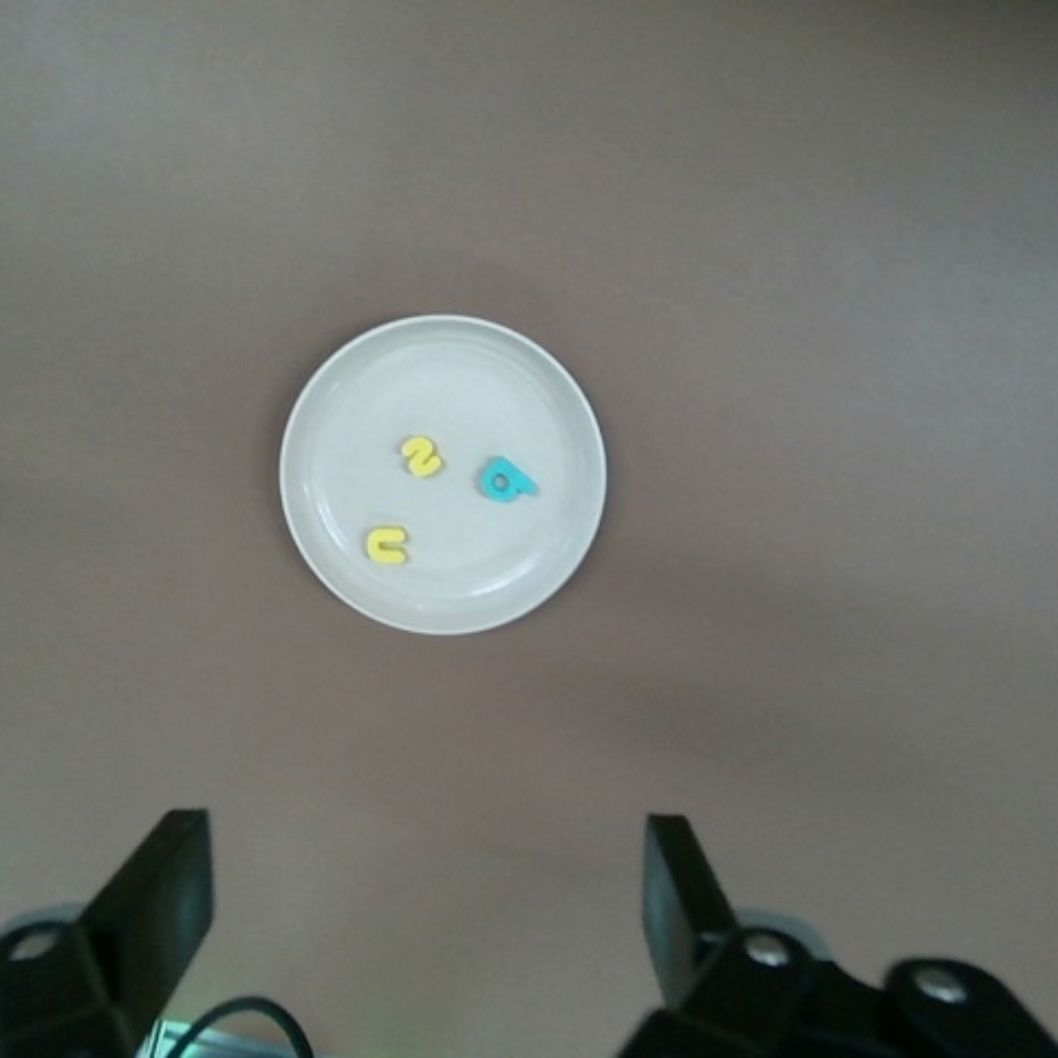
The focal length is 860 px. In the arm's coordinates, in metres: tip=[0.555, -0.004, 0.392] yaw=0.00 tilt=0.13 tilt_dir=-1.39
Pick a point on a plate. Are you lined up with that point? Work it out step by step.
Plate: pixel (444, 461)
Going straight down, the gripper lands at: (452, 481)
Offset right in the image ≈ -0.005 m
Offset up in the image ≈ 0.012 m
Image right, in the arm's axes = (cos(yaw), sin(yaw)) = (cos(0.00), sin(0.00)) = (1.000, 0.000)
Image up, in the arm's axes = (-sin(yaw), cos(yaw)) = (0.000, 1.000)
Move = offset right · image right + offset up · image up = -0.005 · (1.000, 0.000) + 0.012 · (0.000, 1.000) = (-0.005, 0.012) m
Target = tip + move = (0.555, -0.004) + (-0.005, 0.012) = (0.550, 0.008) m
Distance to move = √((-0.005)² + 0.012²) = 0.013 m
Lined up (within 0.02 m)? 0.013 < 0.02, so yes
